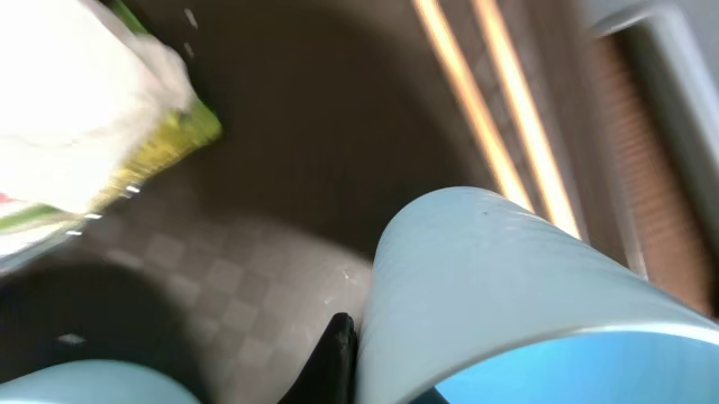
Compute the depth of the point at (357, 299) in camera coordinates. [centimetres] 15.4 cm
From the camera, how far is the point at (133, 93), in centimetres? 11.3 cm
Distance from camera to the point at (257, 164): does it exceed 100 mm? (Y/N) Y
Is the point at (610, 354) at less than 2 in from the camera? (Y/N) N
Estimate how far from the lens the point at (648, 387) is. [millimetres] 86 mm
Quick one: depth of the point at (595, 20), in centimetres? 15.1 cm
